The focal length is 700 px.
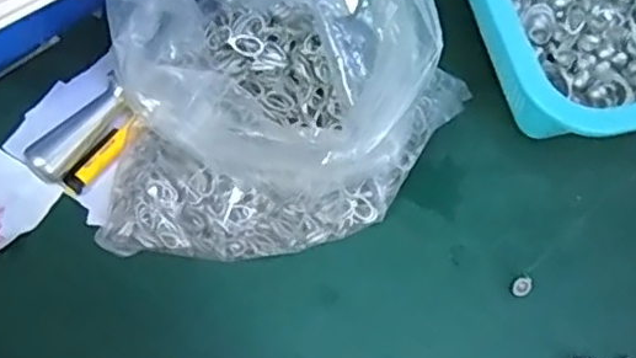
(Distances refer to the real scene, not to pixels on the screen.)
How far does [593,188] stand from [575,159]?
0.019 meters

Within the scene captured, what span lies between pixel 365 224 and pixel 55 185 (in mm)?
160

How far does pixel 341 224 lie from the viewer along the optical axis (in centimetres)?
35.5

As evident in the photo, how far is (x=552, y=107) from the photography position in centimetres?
34.8

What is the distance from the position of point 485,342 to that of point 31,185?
0.244 m

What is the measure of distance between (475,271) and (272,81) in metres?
0.142

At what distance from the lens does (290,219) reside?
0.348m

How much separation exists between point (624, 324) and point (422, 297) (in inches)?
4.07

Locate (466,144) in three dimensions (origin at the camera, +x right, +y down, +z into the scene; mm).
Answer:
(81, -18, 393)

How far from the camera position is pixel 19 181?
354mm

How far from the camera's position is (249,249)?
13.77 inches

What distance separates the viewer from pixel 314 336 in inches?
13.48

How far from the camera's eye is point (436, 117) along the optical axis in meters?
0.383

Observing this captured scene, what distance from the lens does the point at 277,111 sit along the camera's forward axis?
0.336 m

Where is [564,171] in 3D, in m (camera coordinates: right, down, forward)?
(0.134, -0.003, 0.392)

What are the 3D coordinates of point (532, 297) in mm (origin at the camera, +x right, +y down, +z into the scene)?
(109, 61, 362)

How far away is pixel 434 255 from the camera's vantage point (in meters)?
0.365
